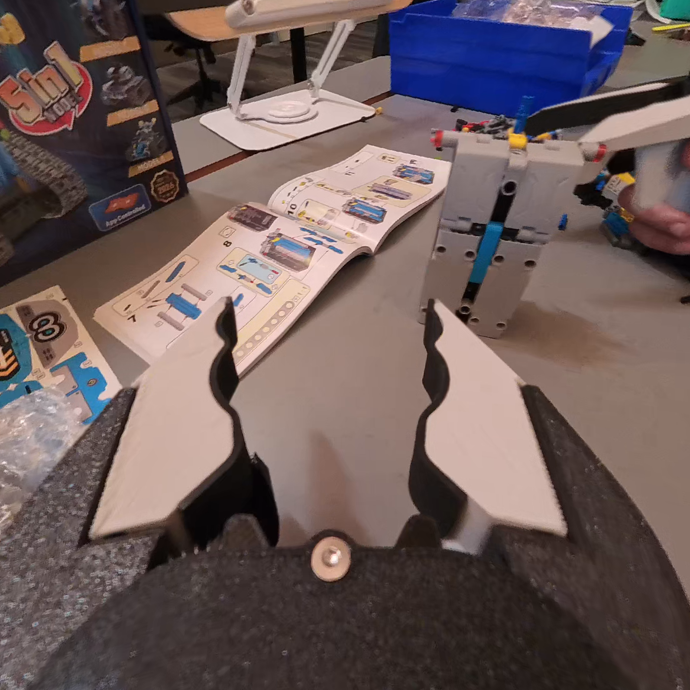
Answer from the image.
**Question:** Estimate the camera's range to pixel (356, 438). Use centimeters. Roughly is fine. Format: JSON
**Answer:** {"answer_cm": 19}

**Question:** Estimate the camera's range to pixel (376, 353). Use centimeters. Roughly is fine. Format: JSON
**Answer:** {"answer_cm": 23}

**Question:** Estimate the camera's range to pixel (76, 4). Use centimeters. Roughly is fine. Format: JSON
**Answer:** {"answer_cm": 22}

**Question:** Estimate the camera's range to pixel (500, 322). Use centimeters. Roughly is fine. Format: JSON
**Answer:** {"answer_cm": 23}

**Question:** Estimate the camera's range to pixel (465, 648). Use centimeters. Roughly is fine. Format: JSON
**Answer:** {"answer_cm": 4}

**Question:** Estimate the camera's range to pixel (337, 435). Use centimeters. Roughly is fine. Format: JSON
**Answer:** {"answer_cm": 19}

